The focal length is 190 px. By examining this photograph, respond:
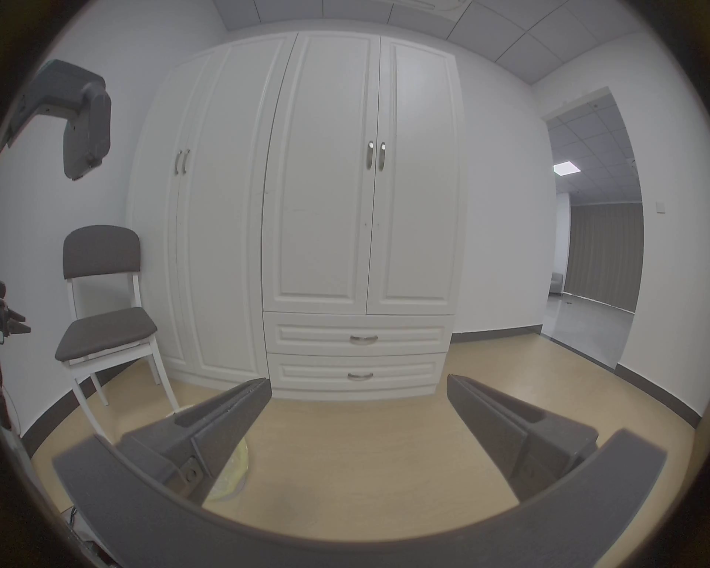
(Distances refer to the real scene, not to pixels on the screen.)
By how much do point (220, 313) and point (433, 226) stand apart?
914 mm

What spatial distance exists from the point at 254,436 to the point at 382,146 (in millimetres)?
1188

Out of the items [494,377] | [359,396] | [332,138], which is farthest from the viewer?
[494,377]

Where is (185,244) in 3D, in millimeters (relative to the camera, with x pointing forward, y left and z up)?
(604, 679, 157)

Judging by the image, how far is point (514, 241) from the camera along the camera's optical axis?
1315mm

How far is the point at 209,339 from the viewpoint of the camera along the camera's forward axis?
689 millimetres

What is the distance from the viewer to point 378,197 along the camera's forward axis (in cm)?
65.2

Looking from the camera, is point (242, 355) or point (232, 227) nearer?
point (232, 227)

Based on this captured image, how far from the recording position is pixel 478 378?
97.3 centimetres

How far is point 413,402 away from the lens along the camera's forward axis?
2.686 ft

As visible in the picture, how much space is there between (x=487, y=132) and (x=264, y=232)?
1815 mm

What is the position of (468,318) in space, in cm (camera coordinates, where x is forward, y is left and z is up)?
(141.7, -92.3, -28.4)

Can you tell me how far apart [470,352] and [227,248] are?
5.394ft

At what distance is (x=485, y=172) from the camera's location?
1.174 meters

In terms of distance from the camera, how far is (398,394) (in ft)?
2.742

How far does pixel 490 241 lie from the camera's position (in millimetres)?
1294

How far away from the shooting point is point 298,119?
56.3 cm

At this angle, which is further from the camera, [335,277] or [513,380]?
[513,380]

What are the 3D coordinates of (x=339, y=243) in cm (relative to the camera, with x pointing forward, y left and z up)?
(67.2, 5.6, 14.5)

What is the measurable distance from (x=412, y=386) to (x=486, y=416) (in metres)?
0.917

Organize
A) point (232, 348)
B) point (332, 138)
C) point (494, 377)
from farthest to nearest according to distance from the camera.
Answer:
point (494, 377) > point (232, 348) > point (332, 138)

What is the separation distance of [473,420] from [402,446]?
0.759 m

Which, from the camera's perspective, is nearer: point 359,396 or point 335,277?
point 335,277
